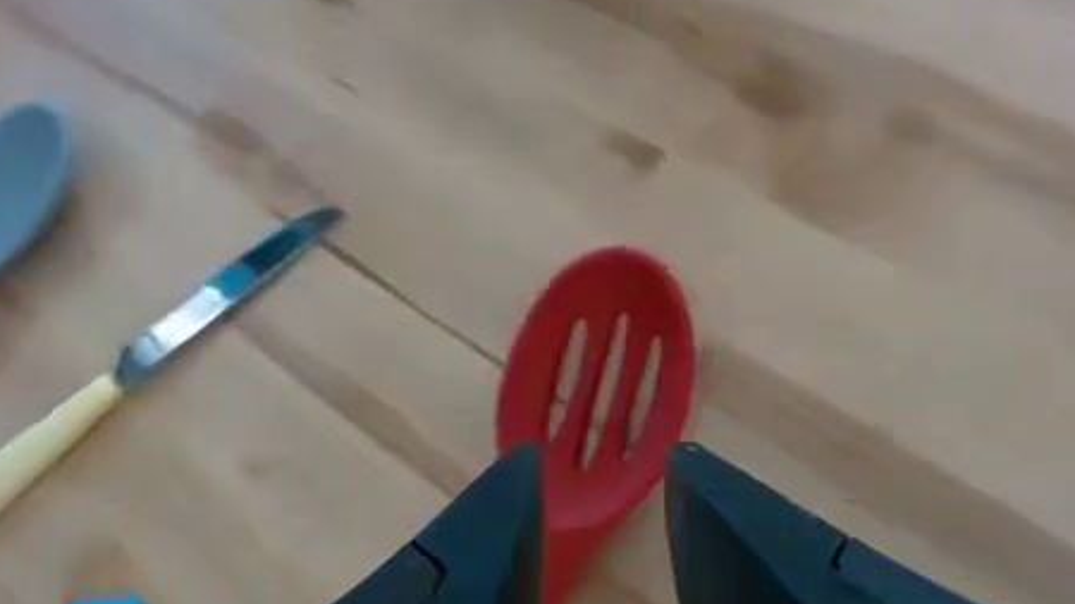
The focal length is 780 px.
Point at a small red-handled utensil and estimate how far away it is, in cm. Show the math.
Position in the image: (593, 399)
Endpoints: (497, 424), (643, 496)
Size in the image = sqrt((643 - 497)^2 + (496 - 424)^2) = 163 px
True size ≈ 4.8 cm
Depth = focal length * true size / size in the image = 780 * 4.8 / 163 = 23.0 cm
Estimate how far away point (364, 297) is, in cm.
27.2
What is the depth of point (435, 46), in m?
0.28
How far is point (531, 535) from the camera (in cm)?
8.0
